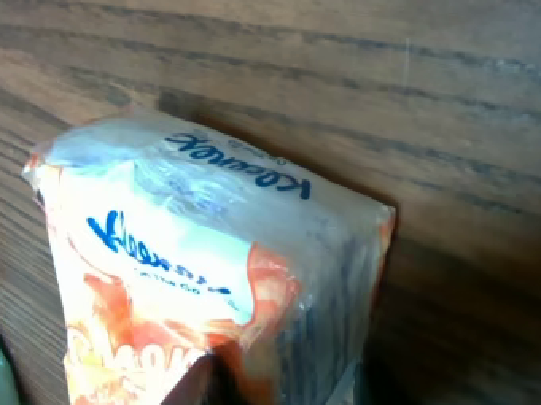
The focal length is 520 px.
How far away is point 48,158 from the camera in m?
0.081

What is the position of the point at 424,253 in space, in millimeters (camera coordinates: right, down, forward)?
(24, 8, 79)

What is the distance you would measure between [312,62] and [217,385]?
5.3cm

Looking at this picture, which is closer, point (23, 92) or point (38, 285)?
point (23, 92)

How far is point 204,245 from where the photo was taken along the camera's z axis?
2.81 inches

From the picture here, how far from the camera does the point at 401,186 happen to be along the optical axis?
77mm

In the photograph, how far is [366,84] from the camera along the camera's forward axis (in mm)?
74

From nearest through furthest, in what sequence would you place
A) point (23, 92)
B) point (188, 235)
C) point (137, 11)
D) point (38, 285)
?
point (188, 235)
point (137, 11)
point (23, 92)
point (38, 285)

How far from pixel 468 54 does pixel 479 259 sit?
30 mm

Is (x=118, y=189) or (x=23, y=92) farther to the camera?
(x=23, y=92)

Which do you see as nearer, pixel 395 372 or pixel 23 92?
pixel 395 372

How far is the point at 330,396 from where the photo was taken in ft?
0.285

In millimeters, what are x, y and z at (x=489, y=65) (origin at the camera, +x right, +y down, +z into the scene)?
(28, -17, 63)

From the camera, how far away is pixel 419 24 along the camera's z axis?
0.219 feet

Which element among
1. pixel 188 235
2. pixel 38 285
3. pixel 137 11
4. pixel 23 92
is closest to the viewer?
pixel 188 235

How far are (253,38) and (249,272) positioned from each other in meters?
0.038

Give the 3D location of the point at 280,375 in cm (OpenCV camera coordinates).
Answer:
(0.2, 2.5, 7.5)

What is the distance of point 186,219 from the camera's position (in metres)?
0.073

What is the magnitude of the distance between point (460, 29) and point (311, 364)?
2.02 inches

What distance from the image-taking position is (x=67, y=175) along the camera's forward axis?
0.263 feet

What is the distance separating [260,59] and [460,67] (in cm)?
3.3

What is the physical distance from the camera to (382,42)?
7.1cm

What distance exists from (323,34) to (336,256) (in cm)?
3.3
